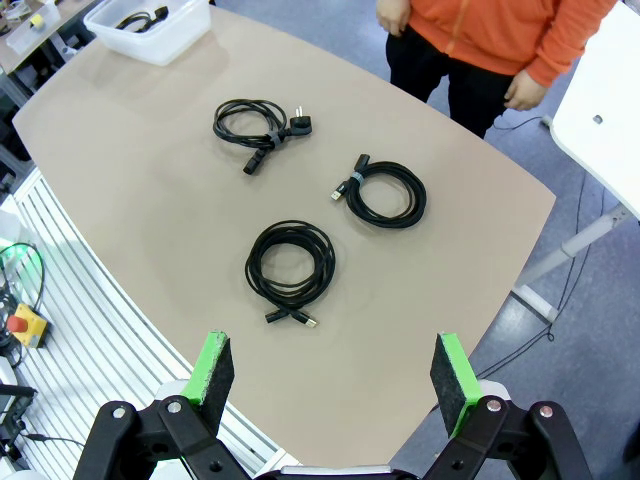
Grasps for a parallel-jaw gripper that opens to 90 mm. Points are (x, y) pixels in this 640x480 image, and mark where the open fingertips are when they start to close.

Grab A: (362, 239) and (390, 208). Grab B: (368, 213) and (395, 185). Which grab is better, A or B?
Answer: A

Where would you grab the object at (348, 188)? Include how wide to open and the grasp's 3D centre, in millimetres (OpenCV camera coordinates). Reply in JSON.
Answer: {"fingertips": [[333, 183], [367, 191]], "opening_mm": 56, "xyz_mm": [48, -96, 564]}

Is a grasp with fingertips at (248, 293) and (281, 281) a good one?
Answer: Yes

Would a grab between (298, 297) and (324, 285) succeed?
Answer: No

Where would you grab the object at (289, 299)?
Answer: [[302, 264], [320, 318]]

